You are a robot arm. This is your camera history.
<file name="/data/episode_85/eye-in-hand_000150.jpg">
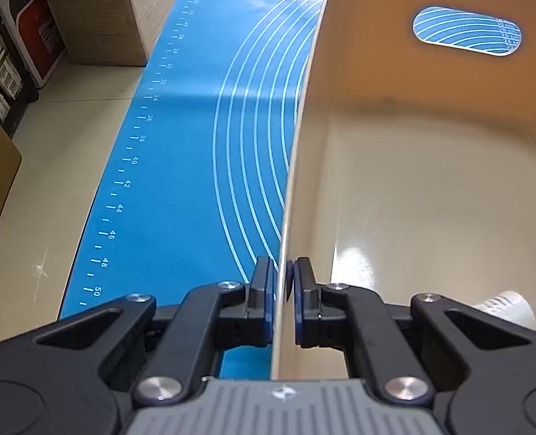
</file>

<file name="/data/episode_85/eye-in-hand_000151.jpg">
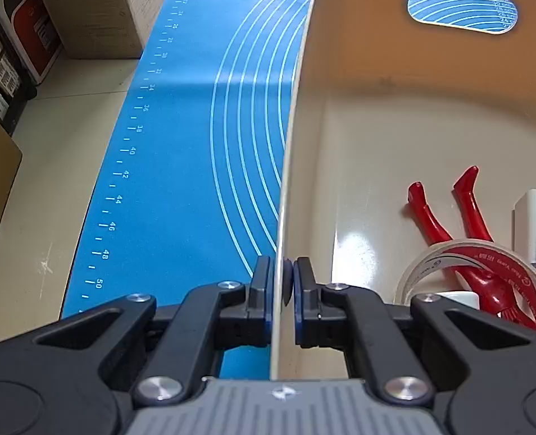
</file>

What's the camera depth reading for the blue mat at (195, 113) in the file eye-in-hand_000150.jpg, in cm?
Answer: 30.5cm
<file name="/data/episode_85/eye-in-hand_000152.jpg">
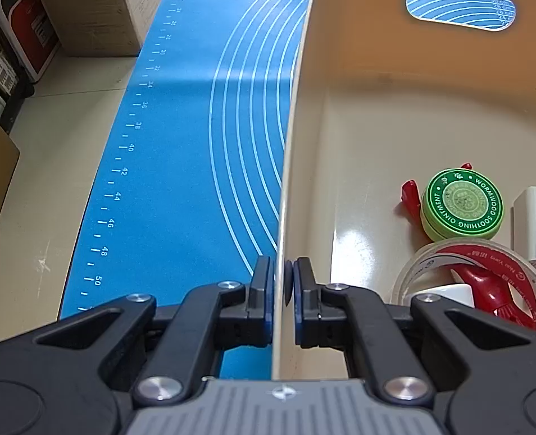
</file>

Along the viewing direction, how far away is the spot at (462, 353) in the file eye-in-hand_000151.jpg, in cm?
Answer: 6.6cm
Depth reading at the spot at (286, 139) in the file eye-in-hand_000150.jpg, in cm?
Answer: 28.9cm
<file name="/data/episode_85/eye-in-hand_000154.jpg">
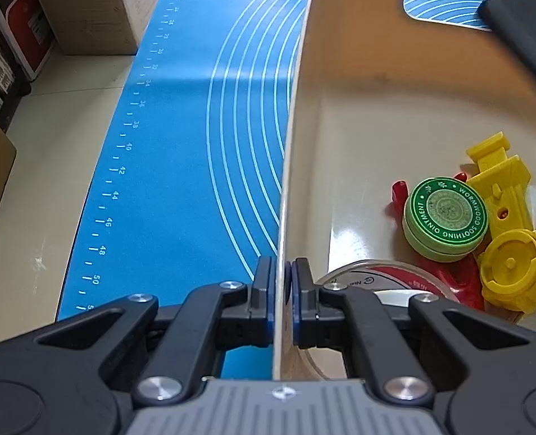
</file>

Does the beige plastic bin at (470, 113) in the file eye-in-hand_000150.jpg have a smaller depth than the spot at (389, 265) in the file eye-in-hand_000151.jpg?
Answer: No
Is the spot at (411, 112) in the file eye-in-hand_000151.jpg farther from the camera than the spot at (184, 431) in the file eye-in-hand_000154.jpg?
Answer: Yes
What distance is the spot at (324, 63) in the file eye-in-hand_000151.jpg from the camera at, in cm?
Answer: 24.5cm
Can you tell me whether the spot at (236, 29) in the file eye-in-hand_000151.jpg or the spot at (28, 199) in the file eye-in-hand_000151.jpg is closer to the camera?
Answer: The spot at (236, 29) in the file eye-in-hand_000151.jpg
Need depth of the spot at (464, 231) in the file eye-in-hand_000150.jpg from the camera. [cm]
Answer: 25.4cm
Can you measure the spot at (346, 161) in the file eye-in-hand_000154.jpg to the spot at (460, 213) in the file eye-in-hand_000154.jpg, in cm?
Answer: 8.3cm
